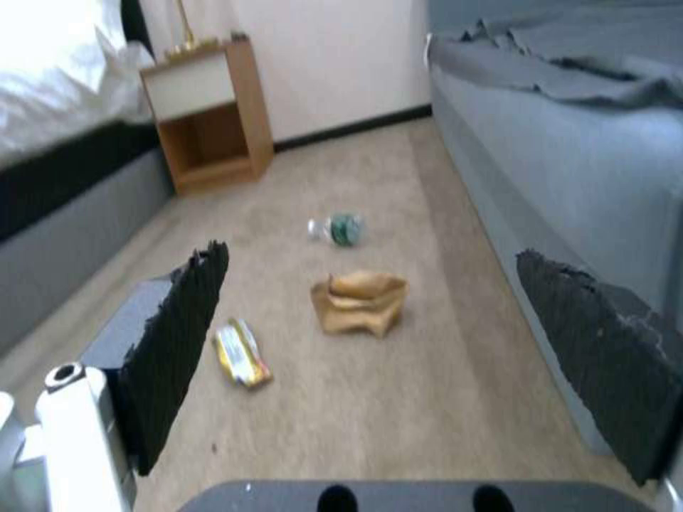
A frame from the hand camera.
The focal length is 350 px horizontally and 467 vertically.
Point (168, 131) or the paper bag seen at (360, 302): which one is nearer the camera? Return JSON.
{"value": "paper bag seen at (360, 302)"}
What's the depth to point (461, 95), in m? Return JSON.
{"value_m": 0.83}
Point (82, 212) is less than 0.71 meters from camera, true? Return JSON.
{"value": false}
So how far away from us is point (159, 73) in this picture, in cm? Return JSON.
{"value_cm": 144}
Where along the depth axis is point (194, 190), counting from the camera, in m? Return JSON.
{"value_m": 1.62}
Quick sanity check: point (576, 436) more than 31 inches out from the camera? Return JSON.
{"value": false}
